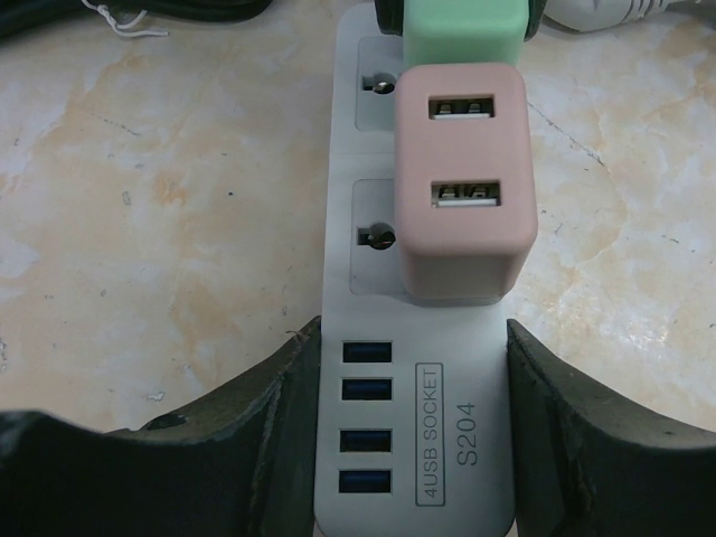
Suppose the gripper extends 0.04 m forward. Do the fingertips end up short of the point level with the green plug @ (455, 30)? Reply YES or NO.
NO.

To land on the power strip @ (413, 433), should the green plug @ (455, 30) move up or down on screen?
Down.

